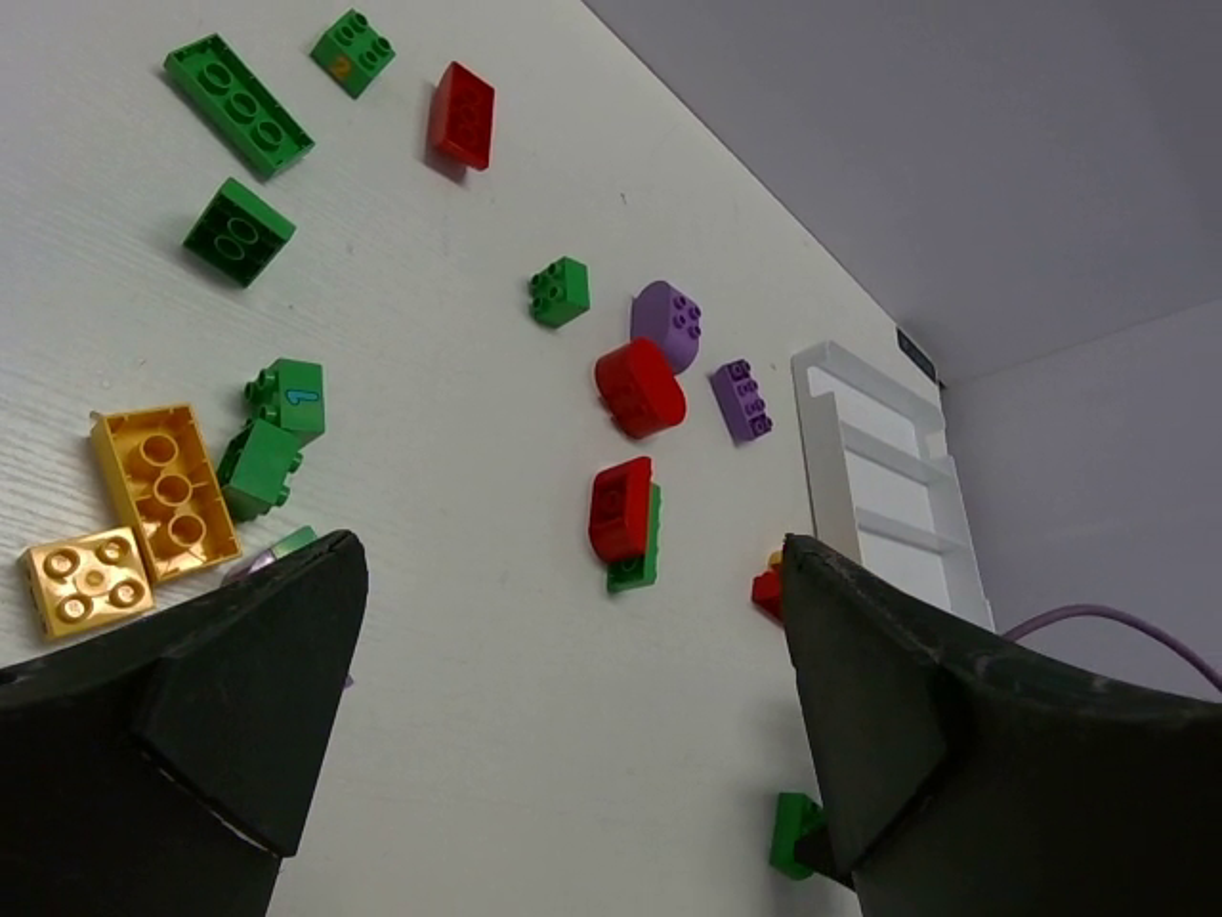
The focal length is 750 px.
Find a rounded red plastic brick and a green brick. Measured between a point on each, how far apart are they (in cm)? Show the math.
Rounded red plastic brick: at (638, 386), depth ≈ 48.1 cm
Green brick: at (205, 67), depth ≈ 34.5 cm
Gap in the image plane ≈ 24.9 cm
Depth gap = 48.1 - 34.5 = 13.6 cm
Straight-line distance = sqrt(gap in the image plane^2 + depth gap^2) = sqrt(24.9^2 + 13.6^2) = 28.4 cm
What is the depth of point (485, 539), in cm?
40.3
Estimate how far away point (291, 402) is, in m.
0.312
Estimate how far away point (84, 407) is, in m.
0.286
